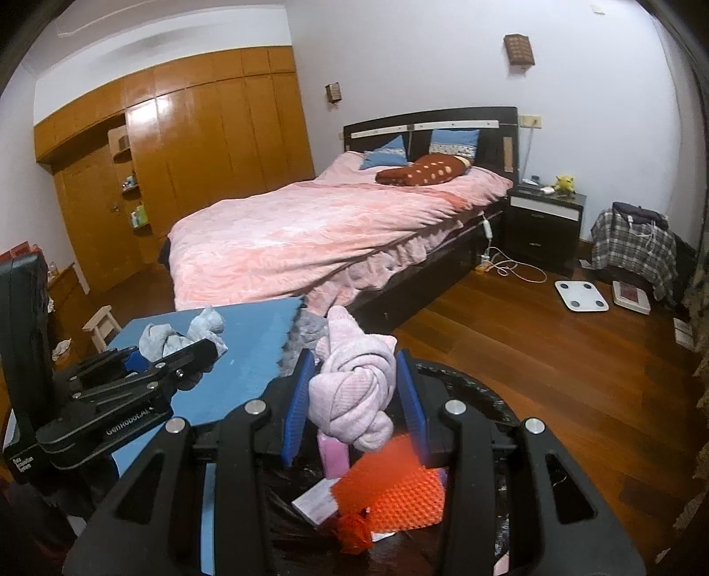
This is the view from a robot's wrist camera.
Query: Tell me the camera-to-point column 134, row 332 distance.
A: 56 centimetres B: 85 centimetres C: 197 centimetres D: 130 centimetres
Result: A
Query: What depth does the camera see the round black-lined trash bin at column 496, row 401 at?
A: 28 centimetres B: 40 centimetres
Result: A
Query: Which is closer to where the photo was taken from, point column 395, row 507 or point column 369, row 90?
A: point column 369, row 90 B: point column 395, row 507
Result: B
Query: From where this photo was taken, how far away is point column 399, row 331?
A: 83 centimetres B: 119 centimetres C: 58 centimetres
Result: B
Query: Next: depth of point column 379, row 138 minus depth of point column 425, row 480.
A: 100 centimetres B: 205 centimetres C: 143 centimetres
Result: B
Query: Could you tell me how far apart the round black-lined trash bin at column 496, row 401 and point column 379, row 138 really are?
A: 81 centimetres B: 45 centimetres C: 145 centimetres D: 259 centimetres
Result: D
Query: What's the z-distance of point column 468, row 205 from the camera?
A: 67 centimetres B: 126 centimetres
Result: B
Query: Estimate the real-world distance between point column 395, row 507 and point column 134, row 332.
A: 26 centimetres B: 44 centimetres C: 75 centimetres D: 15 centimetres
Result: C
